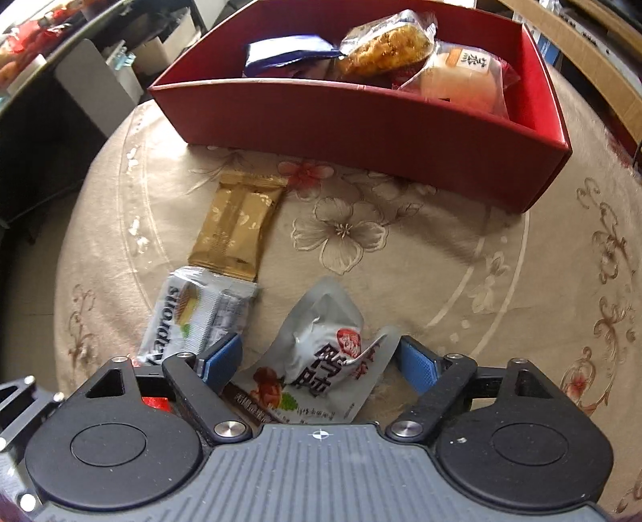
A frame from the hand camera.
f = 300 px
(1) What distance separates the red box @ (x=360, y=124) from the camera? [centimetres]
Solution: Approximately 15.1 centimetres.
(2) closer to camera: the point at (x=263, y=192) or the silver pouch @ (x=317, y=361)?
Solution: The silver pouch @ (x=317, y=361) is closer.
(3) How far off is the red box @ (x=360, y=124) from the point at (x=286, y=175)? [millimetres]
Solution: The distance is about 69 millimetres.
